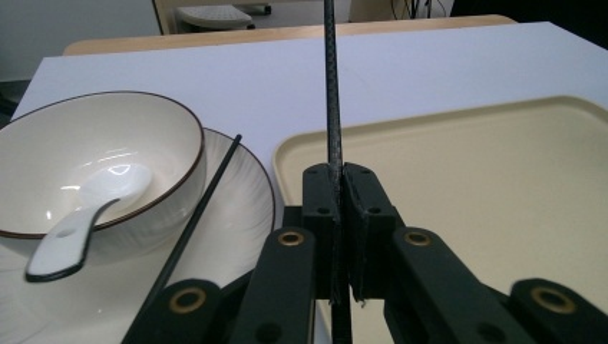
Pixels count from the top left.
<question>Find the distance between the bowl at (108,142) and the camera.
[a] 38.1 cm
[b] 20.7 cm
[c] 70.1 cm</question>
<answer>b</answer>
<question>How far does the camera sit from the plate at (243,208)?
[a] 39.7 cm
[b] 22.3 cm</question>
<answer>b</answer>
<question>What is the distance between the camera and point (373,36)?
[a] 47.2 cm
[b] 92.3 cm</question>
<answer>a</answer>
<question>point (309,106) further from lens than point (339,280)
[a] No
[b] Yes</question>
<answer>b</answer>
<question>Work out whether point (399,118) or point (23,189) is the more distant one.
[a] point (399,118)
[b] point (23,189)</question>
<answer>a</answer>
